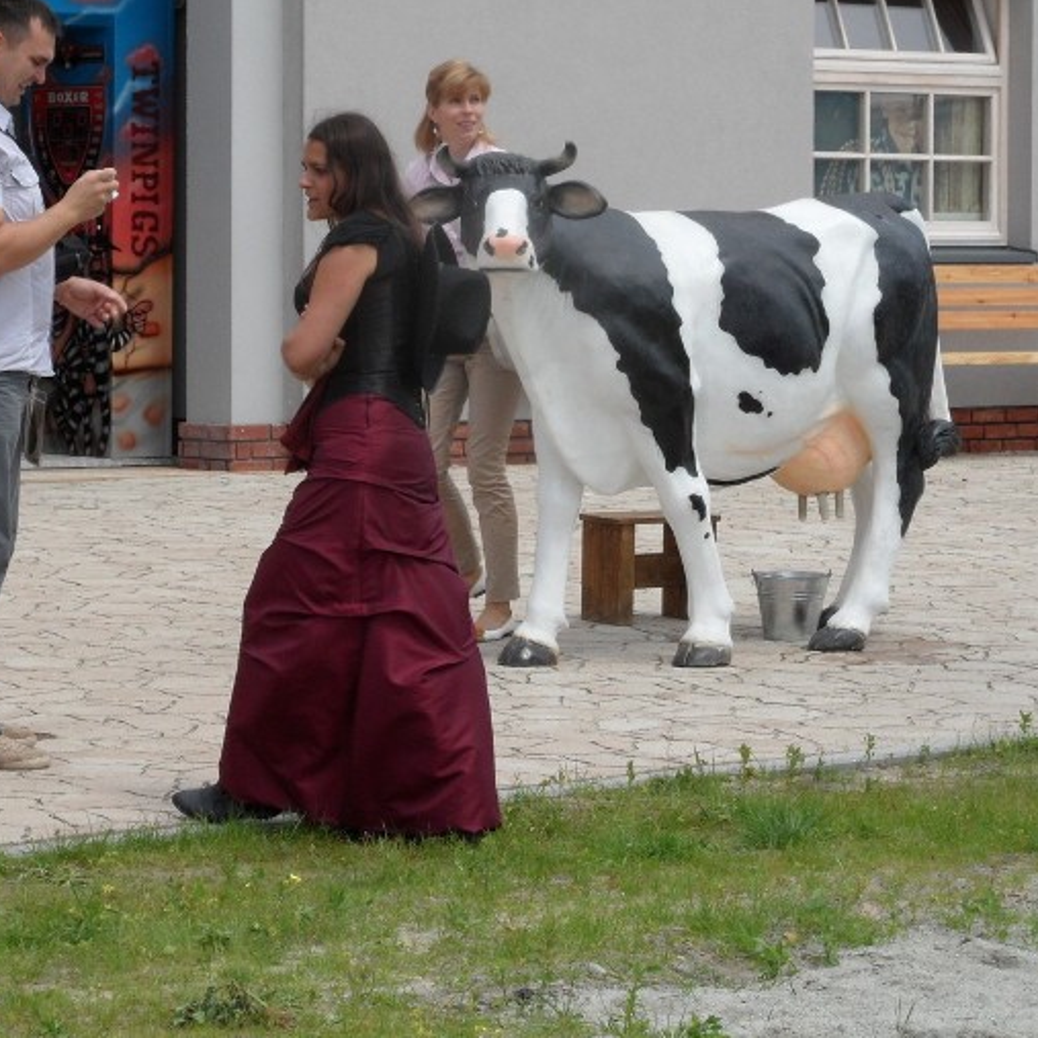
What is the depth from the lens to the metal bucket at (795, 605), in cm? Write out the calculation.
Edge pixels: (751, 575), (830, 575)
Real size across the line of sight ≈ 27.5 cm
Size in the image = 830 − 751 = 79 px
Focal length ≈ 3060 px
Distance from the camera = focal length × real size ÷ size in the image = 3060 × 27.5 ÷ 79 = 1065.2 cm
